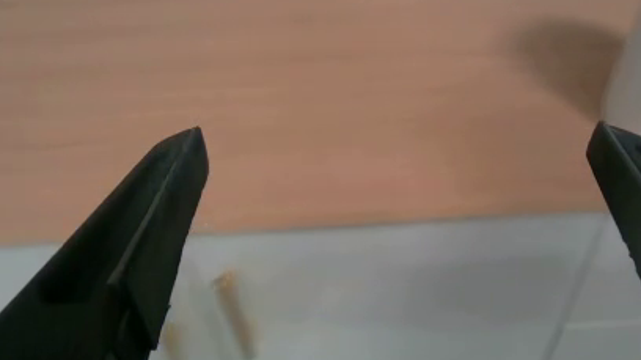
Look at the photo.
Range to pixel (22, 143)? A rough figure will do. Approximately 21 inches
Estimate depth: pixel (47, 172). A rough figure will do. Approximately 19 inches
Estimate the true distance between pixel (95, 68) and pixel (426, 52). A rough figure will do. Approximately 16 inches
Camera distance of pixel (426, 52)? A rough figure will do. Approximately 24 inches
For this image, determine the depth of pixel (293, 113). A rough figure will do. Approximately 21 inches
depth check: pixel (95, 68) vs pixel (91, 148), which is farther Pixel (95, 68)
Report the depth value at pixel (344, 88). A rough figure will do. Approximately 22 inches
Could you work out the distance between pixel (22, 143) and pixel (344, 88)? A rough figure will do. Approximately 13 inches
